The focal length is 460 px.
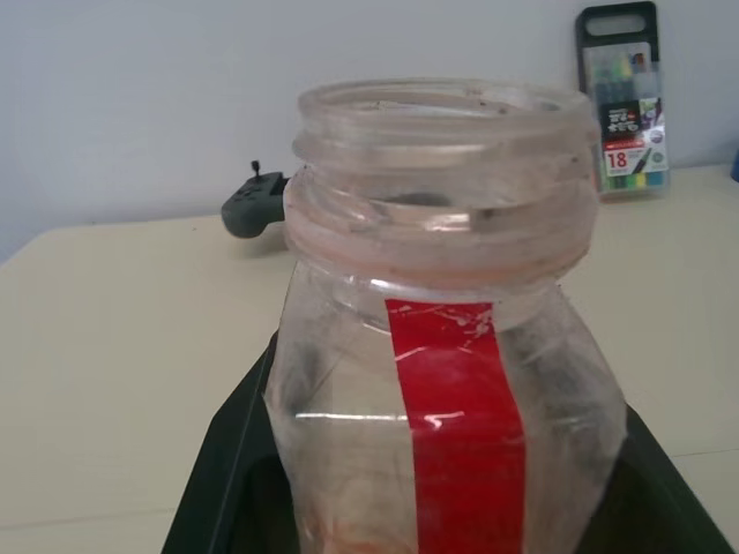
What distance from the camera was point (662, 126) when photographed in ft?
1.537

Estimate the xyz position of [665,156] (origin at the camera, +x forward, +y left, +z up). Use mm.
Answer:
(470, -306, 130)

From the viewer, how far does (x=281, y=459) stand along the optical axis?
6.5cm

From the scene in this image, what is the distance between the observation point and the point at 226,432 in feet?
0.220

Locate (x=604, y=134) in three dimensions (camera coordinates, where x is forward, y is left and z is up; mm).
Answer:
(470, -242, 152)

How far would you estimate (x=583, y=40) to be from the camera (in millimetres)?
478

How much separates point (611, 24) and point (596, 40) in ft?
0.078

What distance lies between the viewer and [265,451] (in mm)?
64

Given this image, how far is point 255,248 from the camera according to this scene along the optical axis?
1.470ft

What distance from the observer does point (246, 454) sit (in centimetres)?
6.3

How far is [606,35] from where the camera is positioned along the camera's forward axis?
1.568 feet

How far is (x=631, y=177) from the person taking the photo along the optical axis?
1.551 ft

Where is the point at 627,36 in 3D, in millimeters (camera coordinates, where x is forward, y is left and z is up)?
(476, -271, 259)
